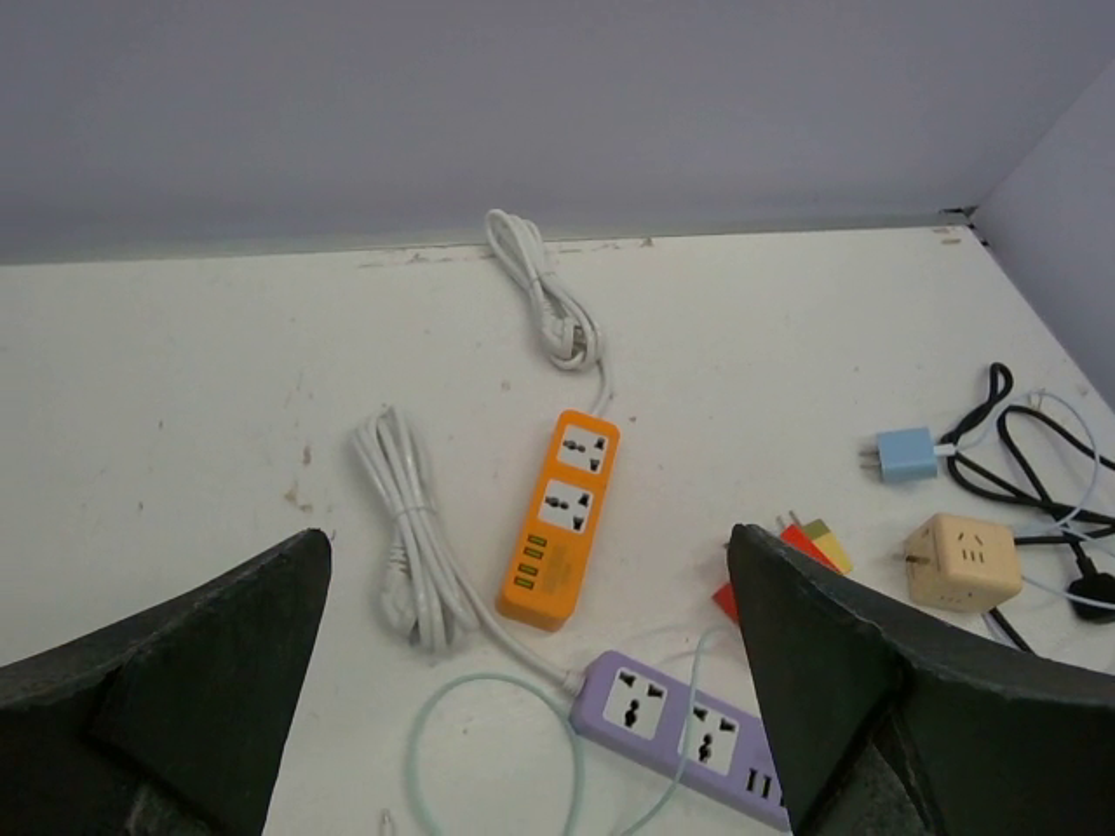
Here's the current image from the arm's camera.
For my lab report, what is the width of the orange power strip?
47 mm
How far does the beige cube lie from the point of view of this shot?
492 mm
Estimate the distance from the camera to the orange power strip.
438 mm
